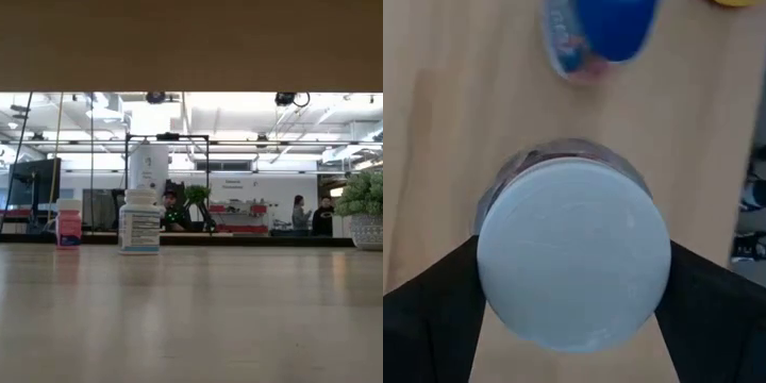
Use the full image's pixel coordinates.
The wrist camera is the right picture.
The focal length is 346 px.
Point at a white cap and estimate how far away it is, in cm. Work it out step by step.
Location: (502, 266)
Opposite edges: (480, 278), (660, 216)
Size in pixels = sqrt((660 - 480)^2 + (278 - 216)^2) = 190 px
Real size: about 4.7 cm
Distance from the camera = focal length * real size / size in pixels = 346 * 4.7 / 190 = 8.6 cm
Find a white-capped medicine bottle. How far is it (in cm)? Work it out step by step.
Location: (574, 258)
Opposite edges: (480, 278), (661, 216)
Size in pixels = sqrt((661 - 480)^2 + (278 - 216)^2) = 191 px
Real size: about 4.8 cm
Distance from the camera = focal length * real size / size in pixels = 346 * 4.8 / 191 = 8.7 cm
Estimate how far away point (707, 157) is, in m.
0.256
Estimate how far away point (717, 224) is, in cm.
25.9
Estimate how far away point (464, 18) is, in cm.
37.2
